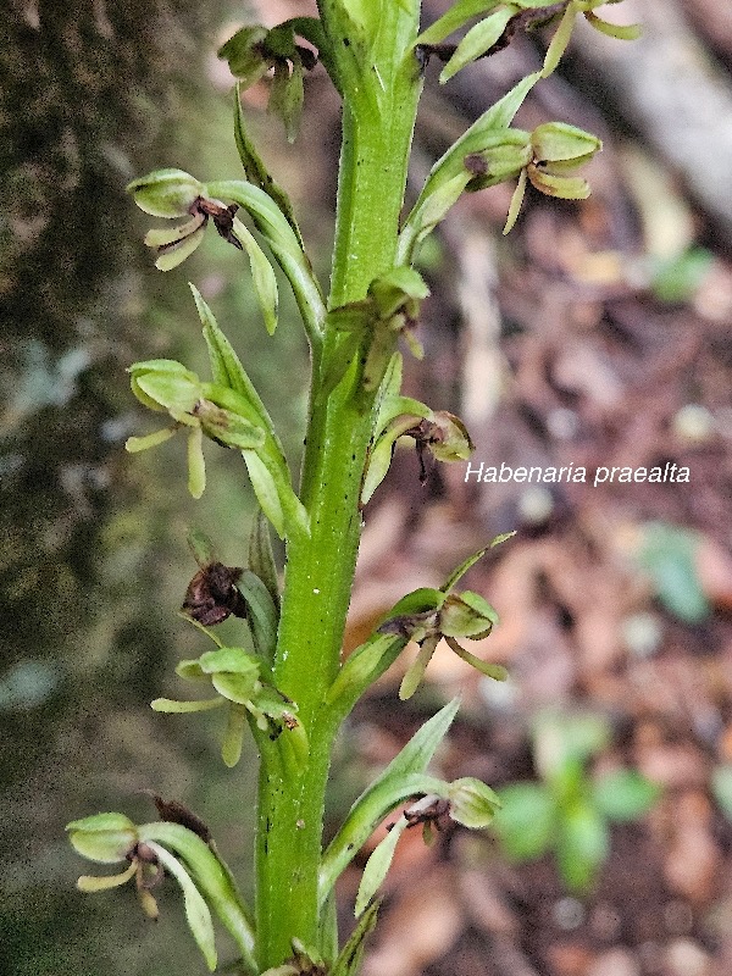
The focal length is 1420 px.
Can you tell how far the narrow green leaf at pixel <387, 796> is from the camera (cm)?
12.7 centimetres.

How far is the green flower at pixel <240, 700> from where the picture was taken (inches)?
4.6 inches.

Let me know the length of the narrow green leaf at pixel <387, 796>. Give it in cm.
2.1 centimetres.

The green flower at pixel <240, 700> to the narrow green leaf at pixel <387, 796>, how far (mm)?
19 millimetres.

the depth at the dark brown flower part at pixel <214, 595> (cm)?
12.4 centimetres.

